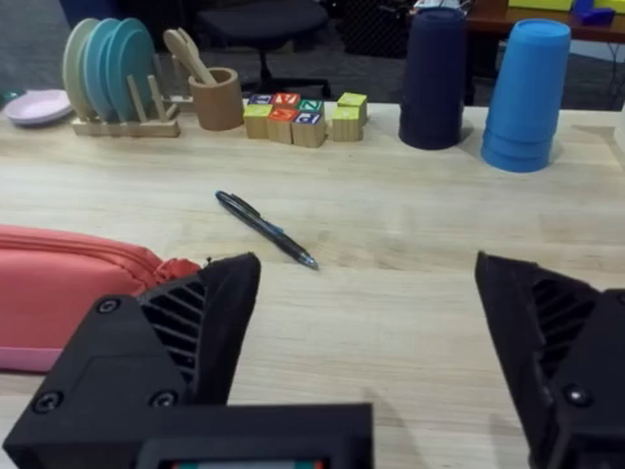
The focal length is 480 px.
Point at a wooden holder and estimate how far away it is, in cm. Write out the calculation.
Position in the image: (219, 99)
Edge pixels: (194, 105), (242, 93)
Size in the image = √((242 − 194)² + (105 − 93)²) = 49 px
Real size ≈ 5.8 cm
Depth = focal length × real size ÷ size in the image = 480 × 5.8 ÷ 49 = 56.8 cm
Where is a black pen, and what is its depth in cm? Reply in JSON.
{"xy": [231, 201], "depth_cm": 45.9}
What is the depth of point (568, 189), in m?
0.489
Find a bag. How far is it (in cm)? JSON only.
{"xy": [27, 275], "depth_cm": 29.5}
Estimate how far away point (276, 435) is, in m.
0.093
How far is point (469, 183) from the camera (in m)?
0.498
